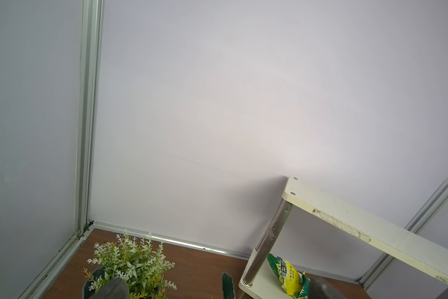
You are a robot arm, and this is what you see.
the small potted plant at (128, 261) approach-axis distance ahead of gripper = 17.4cm
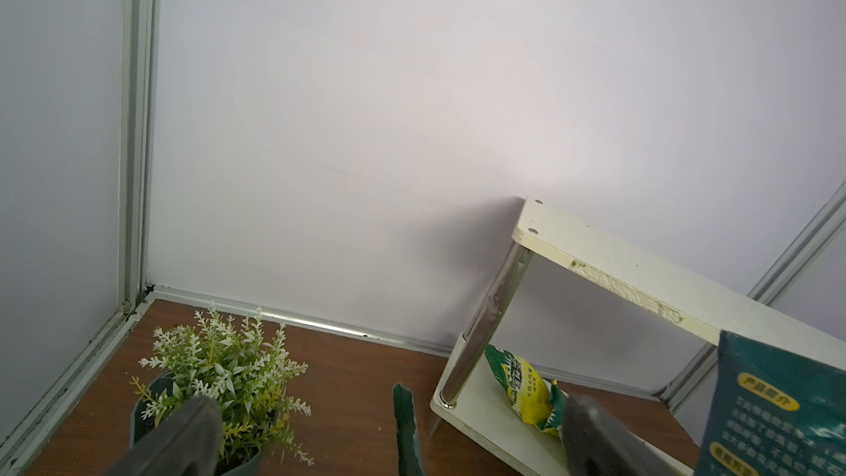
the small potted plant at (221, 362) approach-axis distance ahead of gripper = 17.7cm
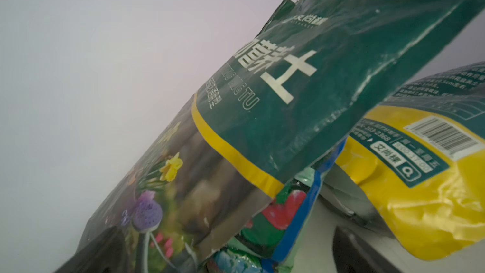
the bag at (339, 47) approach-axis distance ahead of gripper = 4.8cm
